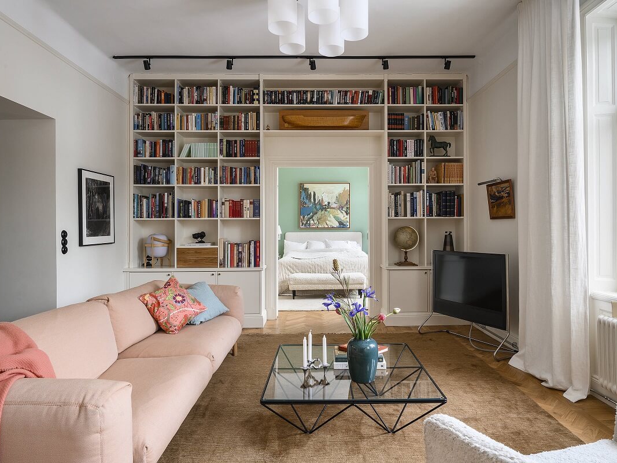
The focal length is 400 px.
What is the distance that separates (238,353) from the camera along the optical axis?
12.0 feet

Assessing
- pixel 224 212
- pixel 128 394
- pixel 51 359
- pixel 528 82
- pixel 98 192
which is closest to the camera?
pixel 128 394

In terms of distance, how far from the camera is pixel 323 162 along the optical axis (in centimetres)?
501

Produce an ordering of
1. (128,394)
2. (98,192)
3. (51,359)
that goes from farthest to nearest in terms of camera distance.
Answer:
1. (98,192)
2. (51,359)
3. (128,394)

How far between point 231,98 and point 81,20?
1.64 metres

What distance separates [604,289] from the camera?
8.96 ft

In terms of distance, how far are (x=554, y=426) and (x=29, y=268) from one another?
3964 mm

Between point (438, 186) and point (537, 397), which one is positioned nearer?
point (537, 397)

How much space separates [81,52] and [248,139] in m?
1.85

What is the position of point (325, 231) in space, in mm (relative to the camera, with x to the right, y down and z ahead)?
(375, 6, 8581)

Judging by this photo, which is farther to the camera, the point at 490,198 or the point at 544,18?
the point at 490,198

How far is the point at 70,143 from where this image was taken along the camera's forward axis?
142 inches

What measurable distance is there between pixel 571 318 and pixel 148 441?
2.60 meters

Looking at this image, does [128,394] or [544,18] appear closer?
[128,394]

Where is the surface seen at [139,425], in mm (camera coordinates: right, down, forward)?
(-650, 743, 1549)

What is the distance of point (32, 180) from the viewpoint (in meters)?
3.35

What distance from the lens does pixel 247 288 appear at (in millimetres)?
4676

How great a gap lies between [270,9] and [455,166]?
2.94m

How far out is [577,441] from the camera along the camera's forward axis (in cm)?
209

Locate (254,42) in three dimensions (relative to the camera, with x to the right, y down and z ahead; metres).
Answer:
(-0.53, -1.86, 3.96)

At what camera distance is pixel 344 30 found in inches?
110

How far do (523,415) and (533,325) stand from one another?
2.75 ft

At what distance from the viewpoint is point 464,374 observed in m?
3.13
